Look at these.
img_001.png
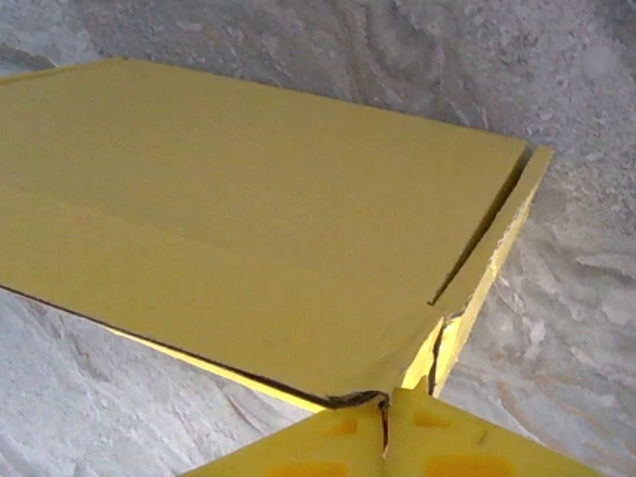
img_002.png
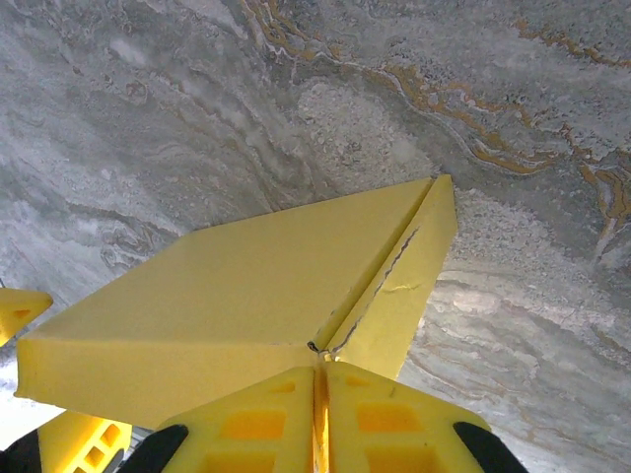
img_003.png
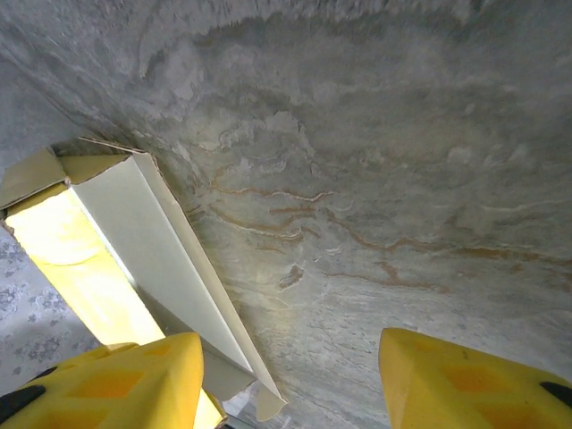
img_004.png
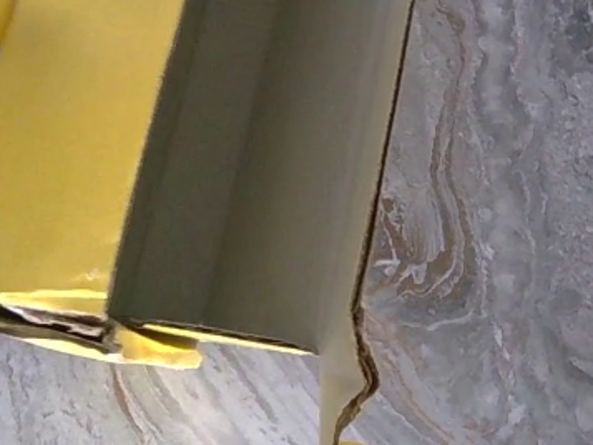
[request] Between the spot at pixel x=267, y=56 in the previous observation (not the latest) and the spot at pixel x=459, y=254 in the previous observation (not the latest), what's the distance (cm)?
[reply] 8 centimeters
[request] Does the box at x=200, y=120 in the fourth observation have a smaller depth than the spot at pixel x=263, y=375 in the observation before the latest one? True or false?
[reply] True
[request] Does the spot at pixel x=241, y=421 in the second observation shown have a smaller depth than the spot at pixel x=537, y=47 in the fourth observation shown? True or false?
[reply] True
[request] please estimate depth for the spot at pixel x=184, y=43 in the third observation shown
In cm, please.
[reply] 11 centimeters
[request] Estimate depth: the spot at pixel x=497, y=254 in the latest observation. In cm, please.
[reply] 26 centimeters
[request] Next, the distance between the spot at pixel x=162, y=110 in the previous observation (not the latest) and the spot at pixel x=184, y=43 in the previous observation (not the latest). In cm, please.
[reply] 4 centimeters
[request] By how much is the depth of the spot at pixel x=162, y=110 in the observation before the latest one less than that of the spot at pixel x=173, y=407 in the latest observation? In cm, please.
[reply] 9 centimeters
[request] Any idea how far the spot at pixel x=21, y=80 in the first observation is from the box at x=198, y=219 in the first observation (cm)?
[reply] 14 centimeters
